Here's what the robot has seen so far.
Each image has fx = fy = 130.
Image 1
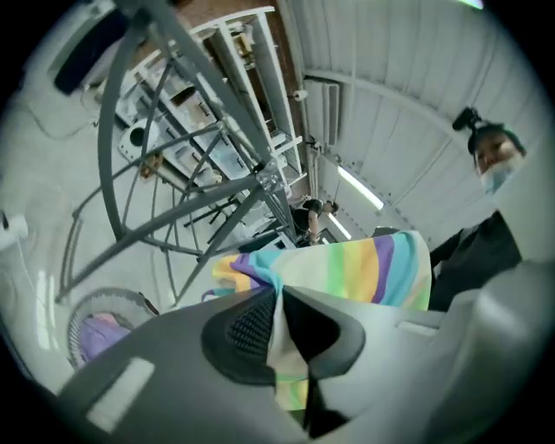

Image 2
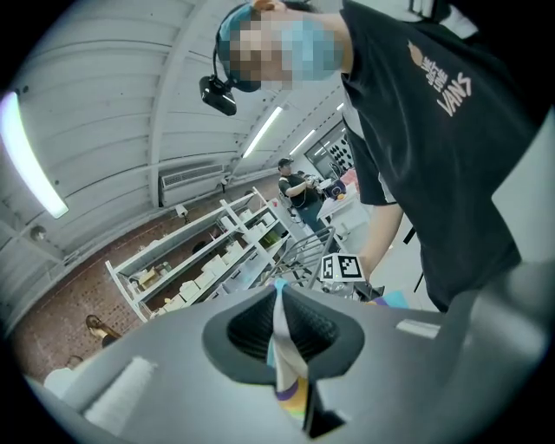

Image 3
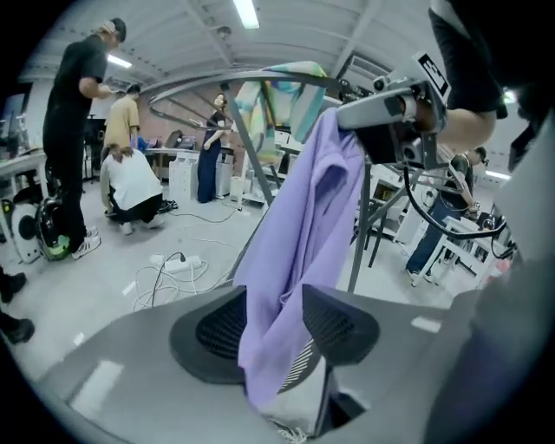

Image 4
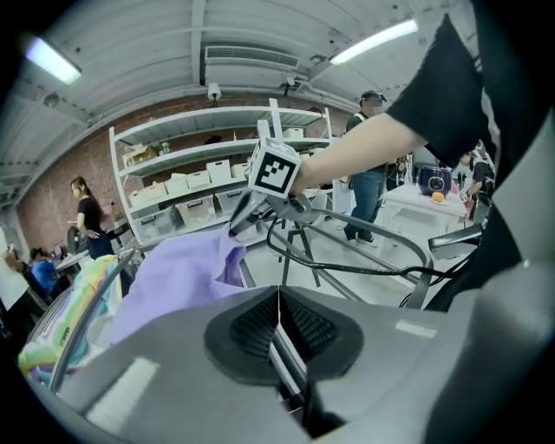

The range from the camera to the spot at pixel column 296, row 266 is 143 centimeters.
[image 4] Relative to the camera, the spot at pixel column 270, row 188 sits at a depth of 20 centimeters.
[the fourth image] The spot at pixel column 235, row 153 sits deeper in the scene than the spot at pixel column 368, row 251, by 44 centimeters.
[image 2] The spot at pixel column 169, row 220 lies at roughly 207 centimeters from the camera.
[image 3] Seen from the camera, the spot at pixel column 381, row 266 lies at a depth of 119 centimeters.
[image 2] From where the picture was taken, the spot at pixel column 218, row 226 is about 265 centimeters away.
